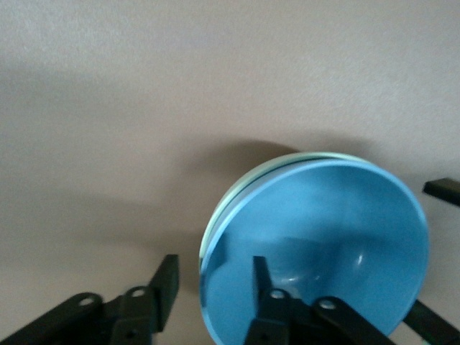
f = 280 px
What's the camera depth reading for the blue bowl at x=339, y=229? approx. 201 mm
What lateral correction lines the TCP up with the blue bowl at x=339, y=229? right: 88 mm
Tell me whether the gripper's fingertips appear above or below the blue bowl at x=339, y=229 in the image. below
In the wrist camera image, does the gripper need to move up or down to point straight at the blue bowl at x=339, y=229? up
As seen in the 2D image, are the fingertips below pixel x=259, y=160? yes
